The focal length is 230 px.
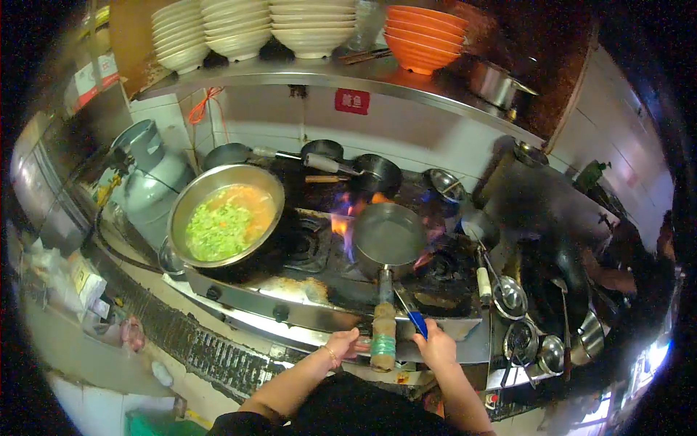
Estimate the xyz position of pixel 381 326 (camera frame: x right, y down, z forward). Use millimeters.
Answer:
(60, 199, 380)

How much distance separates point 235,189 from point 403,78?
579 millimetres

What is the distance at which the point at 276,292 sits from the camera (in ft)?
1.74

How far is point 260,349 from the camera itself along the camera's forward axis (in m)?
1.12

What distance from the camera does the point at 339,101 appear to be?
0.84 metres

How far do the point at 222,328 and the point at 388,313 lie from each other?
1303mm

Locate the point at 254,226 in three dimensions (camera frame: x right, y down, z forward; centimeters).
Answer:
(-25.0, 2.0, 55.8)

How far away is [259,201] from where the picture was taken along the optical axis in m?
0.62

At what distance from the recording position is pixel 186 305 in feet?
4.51

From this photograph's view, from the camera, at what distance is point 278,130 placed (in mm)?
964

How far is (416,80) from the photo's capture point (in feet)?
1.37

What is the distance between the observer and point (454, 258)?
0.65 meters

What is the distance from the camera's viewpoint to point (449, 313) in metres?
0.52

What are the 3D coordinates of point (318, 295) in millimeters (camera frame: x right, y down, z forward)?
(-77, 193, 544)

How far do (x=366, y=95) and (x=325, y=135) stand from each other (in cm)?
26.6
